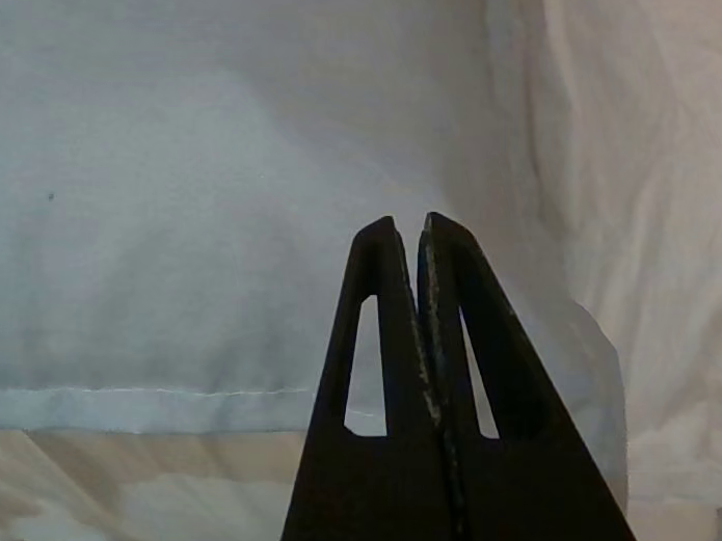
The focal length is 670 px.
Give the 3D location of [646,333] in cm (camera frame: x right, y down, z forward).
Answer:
(10.9, 2.4, 25.5)

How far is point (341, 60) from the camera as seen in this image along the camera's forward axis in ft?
0.68

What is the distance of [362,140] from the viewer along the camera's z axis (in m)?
0.19

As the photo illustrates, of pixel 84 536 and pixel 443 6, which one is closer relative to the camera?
pixel 443 6

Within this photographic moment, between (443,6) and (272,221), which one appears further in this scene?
(443,6)

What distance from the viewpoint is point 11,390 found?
0.23 meters

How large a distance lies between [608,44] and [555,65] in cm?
4.5

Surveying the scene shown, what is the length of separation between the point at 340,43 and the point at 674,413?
0.18m

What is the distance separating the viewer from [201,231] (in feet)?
0.63

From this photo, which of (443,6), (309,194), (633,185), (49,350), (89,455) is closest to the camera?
(309,194)

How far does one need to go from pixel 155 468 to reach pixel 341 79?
233 millimetres

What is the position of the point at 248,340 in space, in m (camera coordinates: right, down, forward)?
(-0.032, 0.020, 0.196)

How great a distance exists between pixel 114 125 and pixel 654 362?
0.671ft

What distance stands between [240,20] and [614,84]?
0.708ft

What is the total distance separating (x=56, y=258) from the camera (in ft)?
0.67

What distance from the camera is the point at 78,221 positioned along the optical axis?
0.20 metres

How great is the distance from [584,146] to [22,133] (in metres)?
0.25

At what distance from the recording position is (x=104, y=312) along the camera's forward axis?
0.677ft

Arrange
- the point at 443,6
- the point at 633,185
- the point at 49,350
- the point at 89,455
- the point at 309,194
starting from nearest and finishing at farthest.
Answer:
the point at 309,194 → the point at 49,350 → the point at 443,6 → the point at 633,185 → the point at 89,455

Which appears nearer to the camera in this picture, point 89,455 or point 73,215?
point 73,215

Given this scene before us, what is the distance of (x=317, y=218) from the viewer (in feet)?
0.60

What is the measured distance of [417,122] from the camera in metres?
0.20

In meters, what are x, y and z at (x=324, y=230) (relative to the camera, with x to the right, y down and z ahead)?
(-0.010, -0.011, 0.183)
